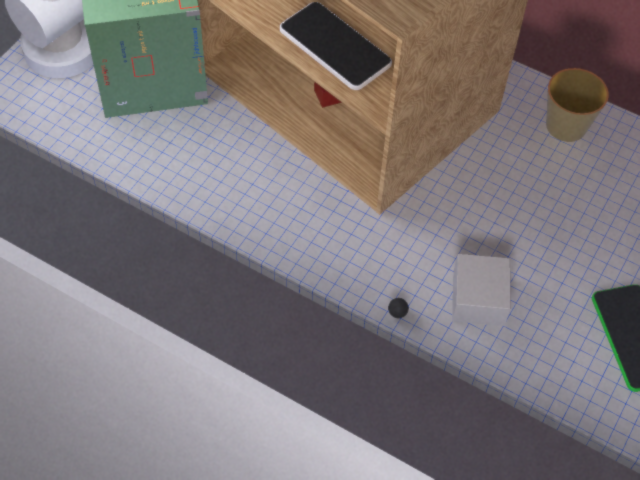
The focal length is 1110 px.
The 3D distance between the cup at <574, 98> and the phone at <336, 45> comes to 0.41 metres.
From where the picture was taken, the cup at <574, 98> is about 1.71 metres away.
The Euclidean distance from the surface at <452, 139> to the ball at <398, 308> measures 0.30 metres.
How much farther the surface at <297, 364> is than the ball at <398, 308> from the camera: 0.99 metres.
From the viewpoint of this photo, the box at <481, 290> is 1.50 metres away.
